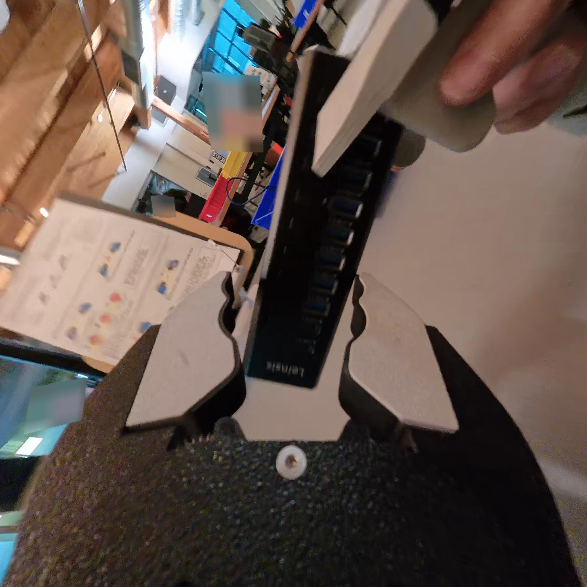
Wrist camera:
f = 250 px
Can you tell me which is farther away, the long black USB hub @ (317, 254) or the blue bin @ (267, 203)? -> The blue bin.
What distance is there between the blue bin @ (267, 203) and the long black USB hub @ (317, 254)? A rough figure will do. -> 49 centimeters.
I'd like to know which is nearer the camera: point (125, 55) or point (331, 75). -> Point (331, 75).
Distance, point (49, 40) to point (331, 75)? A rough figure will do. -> 551 centimeters.
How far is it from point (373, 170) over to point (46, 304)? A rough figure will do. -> 65 centimeters.
